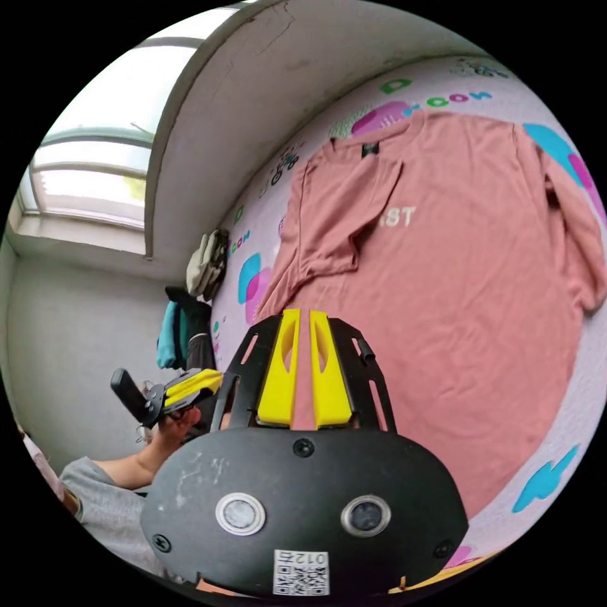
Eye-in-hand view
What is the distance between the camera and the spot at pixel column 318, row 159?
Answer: 317 mm.
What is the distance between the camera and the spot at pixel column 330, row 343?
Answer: 91 mm.
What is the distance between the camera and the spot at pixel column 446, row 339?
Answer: 141 mm.
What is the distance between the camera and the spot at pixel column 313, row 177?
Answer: 318 mm.
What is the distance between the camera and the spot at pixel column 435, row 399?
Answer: 136 mm.
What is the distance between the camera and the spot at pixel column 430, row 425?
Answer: 132 mm.
